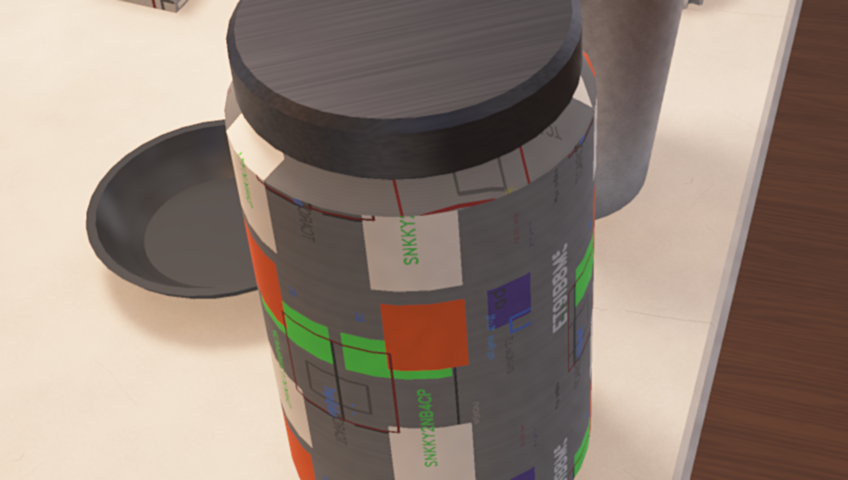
1. quick check: the spot at pixel (821, 236) or the spot at pixel (310, 407) closer to cam?
[a] the spot at pixel (310, 407)
[b] the spot at pixel (821, 236)
a
2. depth of the spot at pixel (409, 427)
[a] 0.330 meters
[b] 0.175 meters
[c] 0.623 meters
[d] 1.176 meters
a
3. Need to know how much deeper the spot at pixel (838, 4) is than the spot at pixel (298, 117).
[a] 3.603 meters
[b] 1.713 meters
[c] 7.577 meters
b
4. Depth-wise, which is further back, the spot at pixel (222, 19) or the spot at pixel (430, 189)?
[a] the spot at pixel (430, 189)
[b] the spot at pixel (222, 19)
b
